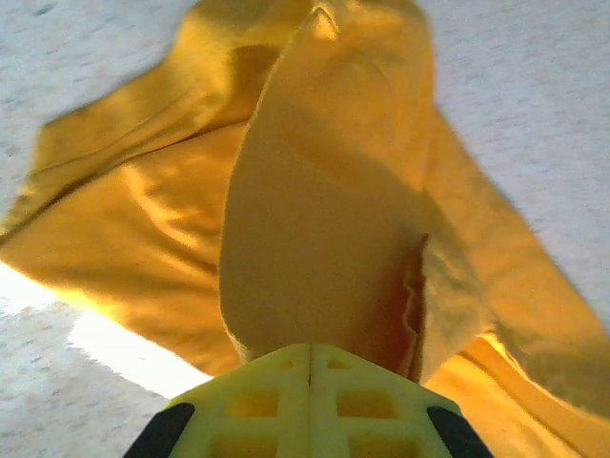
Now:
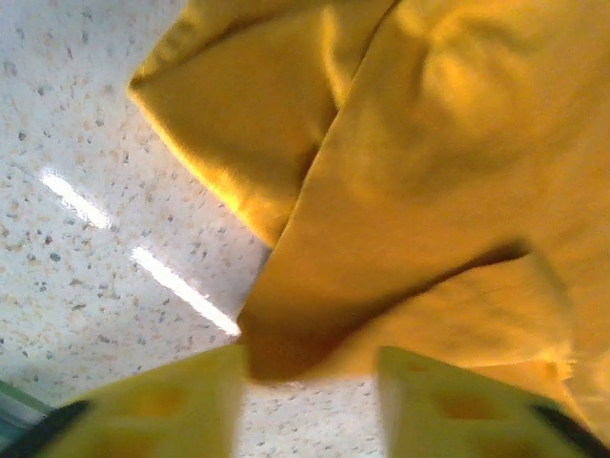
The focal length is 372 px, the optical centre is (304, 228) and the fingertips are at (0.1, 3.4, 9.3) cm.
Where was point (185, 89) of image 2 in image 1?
[33, 241]
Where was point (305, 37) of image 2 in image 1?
[117, 187]
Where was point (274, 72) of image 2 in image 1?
[100, 215]
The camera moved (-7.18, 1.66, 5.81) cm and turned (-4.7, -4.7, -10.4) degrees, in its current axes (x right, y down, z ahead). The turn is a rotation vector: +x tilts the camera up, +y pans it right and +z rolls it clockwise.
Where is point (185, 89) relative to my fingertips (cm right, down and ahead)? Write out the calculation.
Match in image 1: (33, 241)
Lens distortion: small
With the camera's turn undone = (33, 241) rotated by (4.7, 4.7, 10.4) degrees = (80, 167)
Shift in x = 80 − 185 = -105 px
Pixels from centre = 80 − 304 = -224 px
Depth = (focal length × move right − pixels from centre × move ahead) / shift = (372 × (-7.18) − (-224) × 5.81) / (-105) = (-2670.96 − (-1301.44)) / (-105) = -1369.52 / (-105) = 13.0 cm
Right of the camera = (x − centre x) × depth / focal length = (185 − 304) × 13.0 / 372 = -4.2 cm
Down from the camera = (y − centre y) × depth / focal length = (89 − 228) × 13.0 / 372 = -4.9 cm
Offset = (right, down, depth) − fingertips = (-4.2, -4.9, 13.0) − (0.1, 3.4, 9.3) = (-4.3, -8.3, 3.7) cm
Between the fingers? no
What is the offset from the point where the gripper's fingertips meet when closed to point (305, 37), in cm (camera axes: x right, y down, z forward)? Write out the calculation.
Match in image 1: (117, 187)
Lens distortion: small
With the camera's turn undone = (117, 187) rotated by (4.7, 4.7, 10.4) degrees = (164, 128)
Shift in x = 164 − 305 = -141 px
Pixels from centre = 164 − 304 = -140 px
Depth = (focal length × move right − pixels from centre × move ahead) / shift = (372 × (-7.18) − (-140) × 5.81) / (-141) = (-2670.96 − (-813.4)) / (-141) = -1857.56 / (-141) = 13.2 cm
Right of the camera = (x − centre x) × depth / focal length = (305 − 304) × 13.2 / 372 = 0.0 cm
Down from the camera = (y − centre y) × depth / focal length = (37 − 228) × 13.2 / 372 = -6.8 cm
Offset = (right, down, depth) − fingertips = (0.0, -6.8, 13.2) − (0.1, 3.4, 9.3) = (-0.1, -10.2, 3.9) cm
Between the fingers? no
